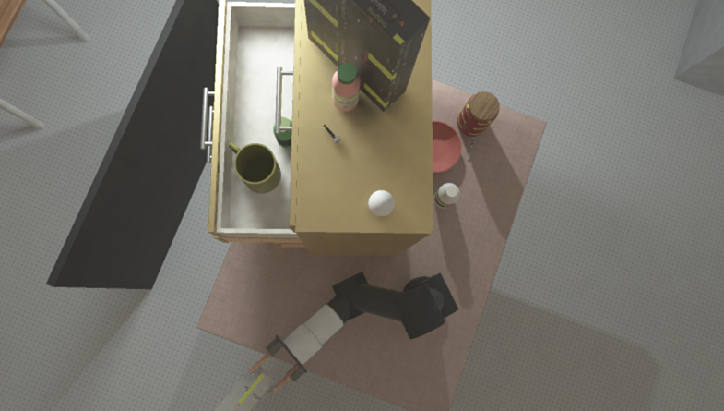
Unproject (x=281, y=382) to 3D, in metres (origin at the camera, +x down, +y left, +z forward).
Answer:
(0.431, 0.195, 1.461)

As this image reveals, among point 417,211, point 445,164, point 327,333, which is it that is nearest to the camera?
point 417,211

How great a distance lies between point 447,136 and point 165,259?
3.823ft

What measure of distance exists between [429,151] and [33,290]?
177.9cm

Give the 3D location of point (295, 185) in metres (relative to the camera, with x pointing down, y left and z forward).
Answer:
(-0.035, 0.114, 1.023)

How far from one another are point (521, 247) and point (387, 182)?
137.7 cm

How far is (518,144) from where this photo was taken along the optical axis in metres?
1.700

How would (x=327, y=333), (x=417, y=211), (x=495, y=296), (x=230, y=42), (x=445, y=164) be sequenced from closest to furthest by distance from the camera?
(x=417, y=211), (x=230, y=42), (x=327, y=333), (x=445, y=164), (x=495, y=296)

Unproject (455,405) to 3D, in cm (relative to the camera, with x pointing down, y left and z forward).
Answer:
(72.2, -33.6, 217.1)

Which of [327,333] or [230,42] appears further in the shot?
[327,333]

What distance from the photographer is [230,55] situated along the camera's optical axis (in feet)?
4.004

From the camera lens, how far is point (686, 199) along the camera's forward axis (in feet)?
7.607

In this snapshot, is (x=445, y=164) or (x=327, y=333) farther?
(x=445, y=164)

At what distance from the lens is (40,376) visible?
6.978 feet

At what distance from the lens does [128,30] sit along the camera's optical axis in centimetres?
232.6

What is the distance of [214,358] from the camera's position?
2160 millimetres

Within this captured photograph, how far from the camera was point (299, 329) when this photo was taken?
58.07 inches

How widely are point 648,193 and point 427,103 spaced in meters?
1.616

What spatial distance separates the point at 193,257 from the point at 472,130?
3.800 ft

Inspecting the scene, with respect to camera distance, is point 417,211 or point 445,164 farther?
point 445,164

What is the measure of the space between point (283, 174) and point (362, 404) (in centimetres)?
119.6

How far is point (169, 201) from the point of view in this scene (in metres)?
2.013

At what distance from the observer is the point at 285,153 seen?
1.275 meters
